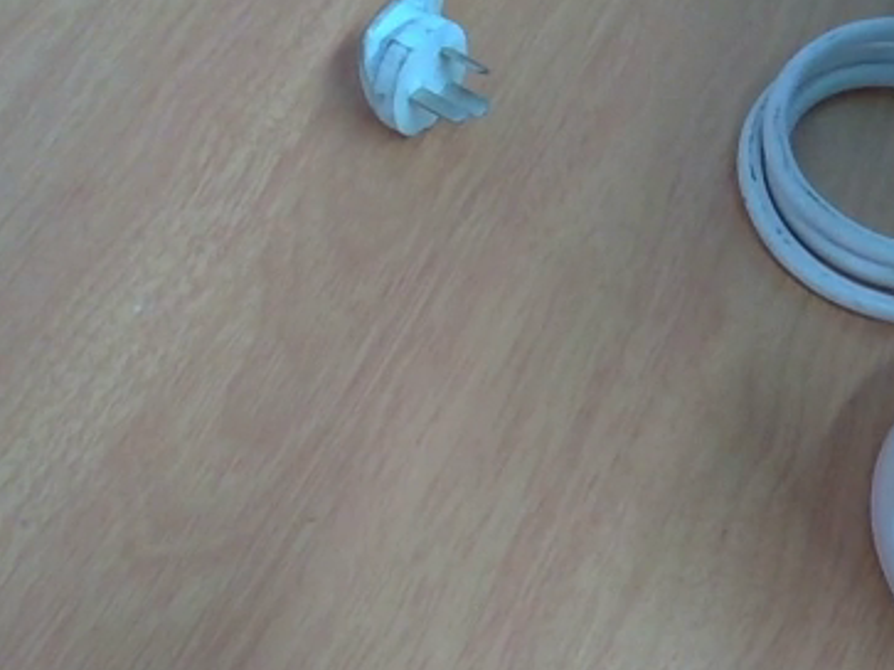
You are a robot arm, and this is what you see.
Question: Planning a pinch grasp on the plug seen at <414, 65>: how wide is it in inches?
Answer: about 1.3 in

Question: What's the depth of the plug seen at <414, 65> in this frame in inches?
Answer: about 11.0 in

